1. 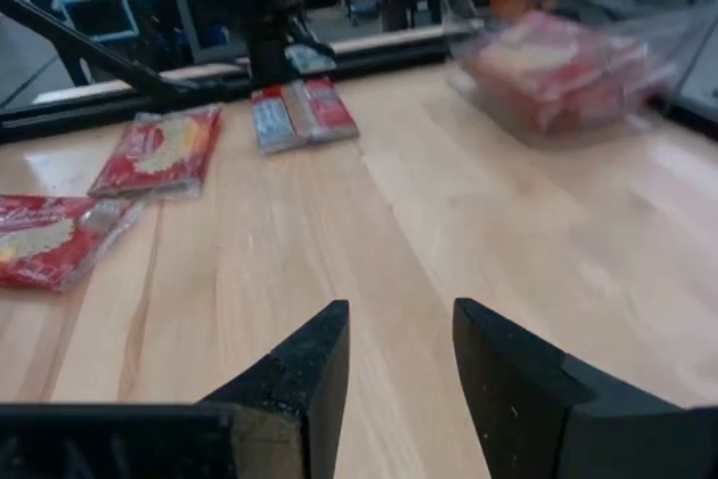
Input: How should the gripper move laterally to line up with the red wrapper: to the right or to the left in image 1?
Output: right
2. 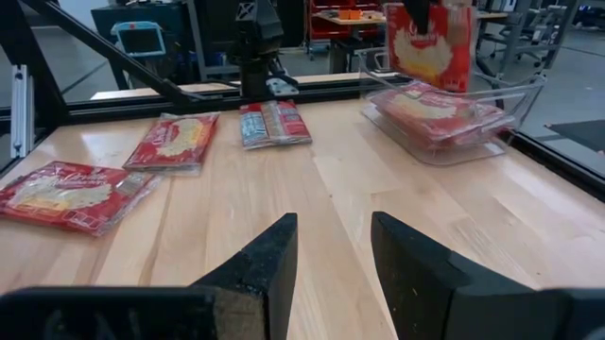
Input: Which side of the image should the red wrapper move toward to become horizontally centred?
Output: right
